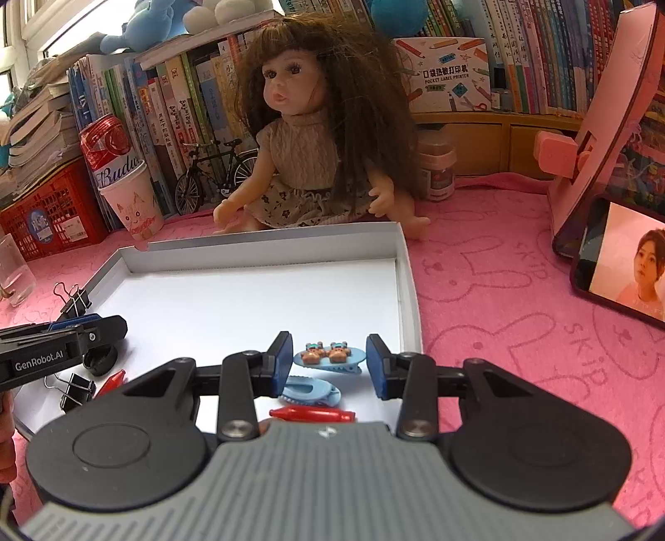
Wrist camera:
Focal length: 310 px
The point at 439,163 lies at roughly 30.4 cm from the camera.
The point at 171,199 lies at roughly 43.1 cm from the camera.
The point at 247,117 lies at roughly 31.3 cm from the camera.
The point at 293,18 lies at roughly 20.7 cm from the camera.
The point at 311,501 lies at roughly 3.8 cm from the camera.
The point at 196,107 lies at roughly 37.0 cm from the camera.
